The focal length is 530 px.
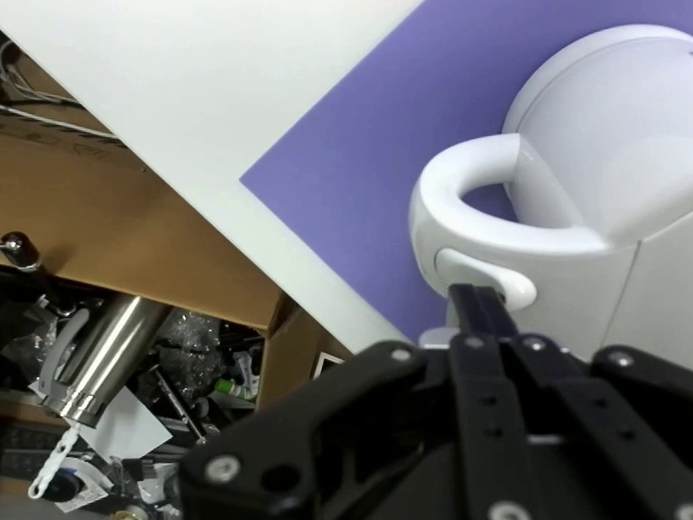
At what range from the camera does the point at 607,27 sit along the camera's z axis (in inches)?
11.19

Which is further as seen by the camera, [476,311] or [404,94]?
[404,94]

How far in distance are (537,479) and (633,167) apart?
13.9 centimetres

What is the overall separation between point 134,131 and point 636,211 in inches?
12.20

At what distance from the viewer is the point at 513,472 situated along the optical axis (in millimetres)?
75

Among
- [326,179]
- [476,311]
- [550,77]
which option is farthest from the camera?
[326,179]

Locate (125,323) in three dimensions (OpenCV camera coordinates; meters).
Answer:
(-0.316, 0.092, 0.784)

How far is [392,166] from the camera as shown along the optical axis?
0.343 m

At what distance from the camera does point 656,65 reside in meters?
0.221

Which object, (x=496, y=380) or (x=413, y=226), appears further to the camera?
(x=413, y=226)

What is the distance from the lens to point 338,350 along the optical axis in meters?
1.297

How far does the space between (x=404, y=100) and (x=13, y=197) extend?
2.454 ft

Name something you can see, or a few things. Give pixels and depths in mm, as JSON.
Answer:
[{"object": "handle", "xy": [435, 192], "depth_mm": 212}, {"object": "switch", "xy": [491, 275], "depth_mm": 175}]

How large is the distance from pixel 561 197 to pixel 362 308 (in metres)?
0.218

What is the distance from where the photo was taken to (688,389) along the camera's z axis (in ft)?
0.343

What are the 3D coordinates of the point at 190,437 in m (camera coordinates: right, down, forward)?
(-0.267, 0.307, 0.933)

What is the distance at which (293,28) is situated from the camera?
309 mm

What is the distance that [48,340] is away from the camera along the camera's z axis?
2.908ft
